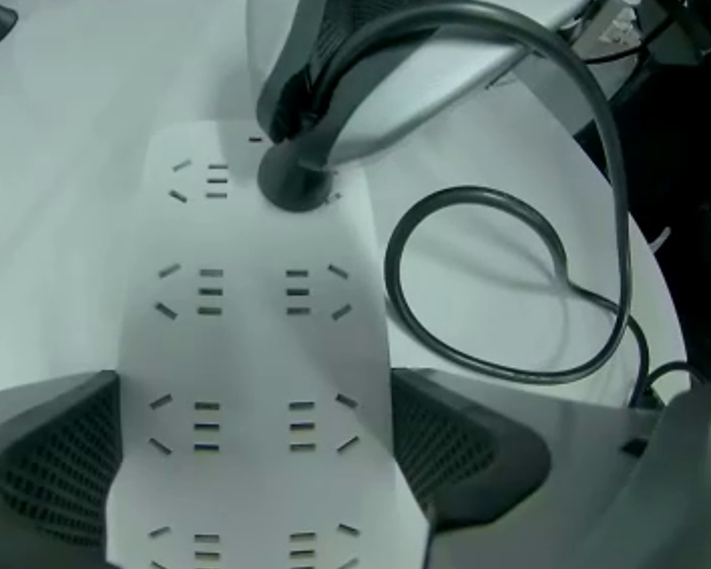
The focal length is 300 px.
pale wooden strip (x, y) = pale wooden strip not found
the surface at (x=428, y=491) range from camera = 80mm
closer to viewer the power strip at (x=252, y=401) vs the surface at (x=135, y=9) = the power strip at (x=252, y=401)
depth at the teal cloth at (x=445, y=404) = not in frame
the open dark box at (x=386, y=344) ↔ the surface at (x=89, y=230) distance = not in this picture
